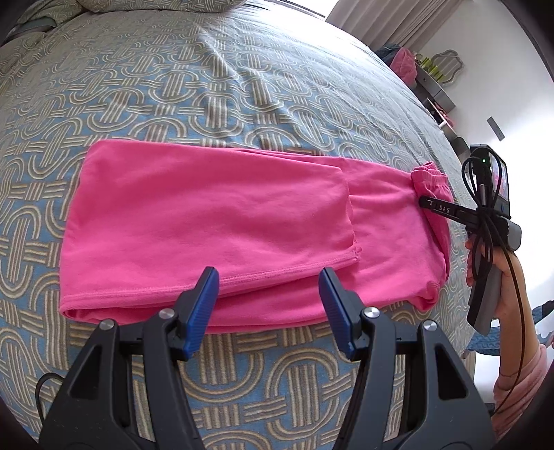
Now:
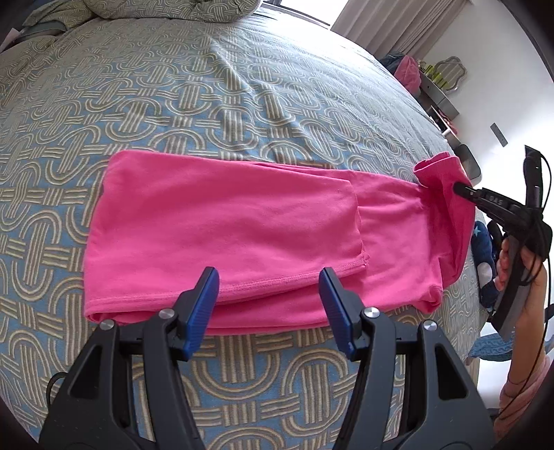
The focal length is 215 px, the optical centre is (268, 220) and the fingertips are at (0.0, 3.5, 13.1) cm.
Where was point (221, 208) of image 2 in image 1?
[201, 197]
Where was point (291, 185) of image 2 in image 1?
[277, 172]
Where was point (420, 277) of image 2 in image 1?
[417, 271]
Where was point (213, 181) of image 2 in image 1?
[193, 168]
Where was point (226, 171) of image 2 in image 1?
[207, 158]
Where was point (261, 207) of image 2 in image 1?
[244, 196]
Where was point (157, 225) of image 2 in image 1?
[133, 216]
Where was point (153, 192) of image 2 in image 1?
[130, 181]
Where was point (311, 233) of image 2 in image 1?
[298, 223]
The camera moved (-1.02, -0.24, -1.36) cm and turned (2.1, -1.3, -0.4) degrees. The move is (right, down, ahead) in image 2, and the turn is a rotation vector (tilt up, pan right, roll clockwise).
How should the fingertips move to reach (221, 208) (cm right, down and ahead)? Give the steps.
In image 1: (201, 197)
Lens distortion: too large to triangulate
Depth ≈ 17.7 cm
Right of the camera = (x − centre x) × depth / focal length = (221 − 268) × 17.7 / 215 = -3.9 cm
Down from the camera = (y − centre y) × depth / focal length = (208 − 220) × 17.7 / 215 = -1.0 cm
From the fingertips = (right, down, depth) − fingertips = (-3.9, -1.0, 17.7) − (0.0, 3.5, 13.1) = (-3.9, -4.5, 4.6) cm
Is that point where the fingertips would close? no
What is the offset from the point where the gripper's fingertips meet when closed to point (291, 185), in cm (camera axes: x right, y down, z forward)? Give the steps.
In image 1: (277, 172)
Lens distortion: small
Corrected for the turn = (277, 172) rotated by (-2.1, 1.3, 0.4) degrees = (282, 180)
Shift in x = 282 − 291 = -9 px, too small to triangulate
Depth ≈ 20.2 cm
Right of the camera = (x − centre x) × depth / focal length = (291 − 268) × 20.2 / 215 = 2.2 cm
Down from the camera = (y − centre y) × depth / focal length = (185 − 220) × 20.2 / 215 = -3.3 cm
From the fingertips = (right, down, depth) − fingertips = (2.2, -3.3, 20.2) − (0.0, 3.5, 13.1) = (2.2, -6.8, 7.1) cm
Is that point where the fingertips would close? no
